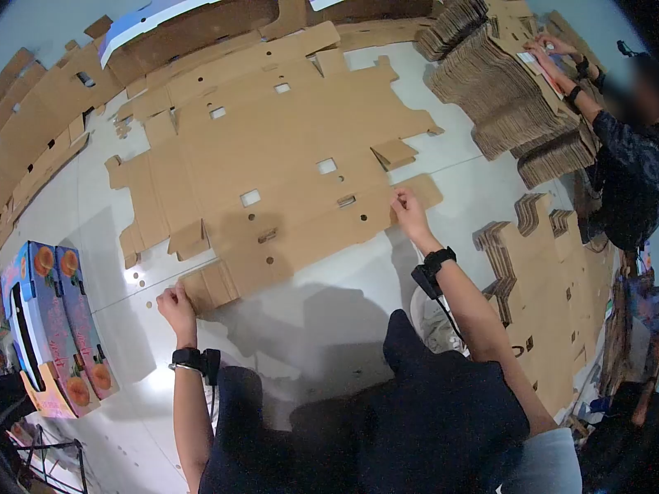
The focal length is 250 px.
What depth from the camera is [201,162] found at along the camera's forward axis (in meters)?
0.496

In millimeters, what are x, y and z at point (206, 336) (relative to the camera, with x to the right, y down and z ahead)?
(-250, 187, 451)

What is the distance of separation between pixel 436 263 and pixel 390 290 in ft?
0.457

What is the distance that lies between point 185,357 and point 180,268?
0.203 m

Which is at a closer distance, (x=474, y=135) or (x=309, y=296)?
(x=309, y=296)

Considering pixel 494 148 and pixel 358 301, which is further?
pixel 494 148

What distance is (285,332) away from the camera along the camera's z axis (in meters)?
0.468

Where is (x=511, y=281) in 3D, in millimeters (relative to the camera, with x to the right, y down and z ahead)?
(452, 87, 500)

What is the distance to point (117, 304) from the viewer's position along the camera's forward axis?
0.422 m

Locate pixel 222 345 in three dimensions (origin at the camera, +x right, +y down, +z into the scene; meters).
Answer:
(-0.213, 0.201, 0.452)

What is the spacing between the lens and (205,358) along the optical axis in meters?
0.370

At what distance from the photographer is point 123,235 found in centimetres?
42.7

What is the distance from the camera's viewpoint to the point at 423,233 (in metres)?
0.415

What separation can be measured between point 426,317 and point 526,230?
1.246 ft

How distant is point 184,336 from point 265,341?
16.5cm

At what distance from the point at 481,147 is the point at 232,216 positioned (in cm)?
68.1

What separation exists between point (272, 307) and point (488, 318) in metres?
0.373

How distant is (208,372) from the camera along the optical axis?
362 millimetres

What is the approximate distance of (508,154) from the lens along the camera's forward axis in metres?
0.614

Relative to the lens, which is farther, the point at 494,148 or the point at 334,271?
the point at 494,148

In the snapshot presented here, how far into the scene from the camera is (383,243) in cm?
51.5
